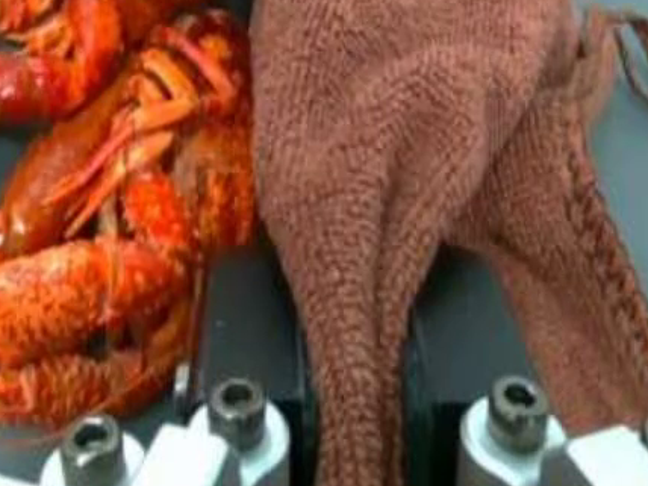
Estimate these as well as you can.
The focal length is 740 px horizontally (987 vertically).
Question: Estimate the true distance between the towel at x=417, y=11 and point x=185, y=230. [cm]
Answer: ~5 cm

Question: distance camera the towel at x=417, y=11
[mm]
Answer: ~131 mm

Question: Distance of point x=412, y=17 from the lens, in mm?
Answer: ~130 mm

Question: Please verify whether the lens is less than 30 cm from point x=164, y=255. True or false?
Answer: true

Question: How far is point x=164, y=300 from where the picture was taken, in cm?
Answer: ~14 cm

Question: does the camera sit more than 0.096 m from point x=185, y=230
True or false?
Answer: true

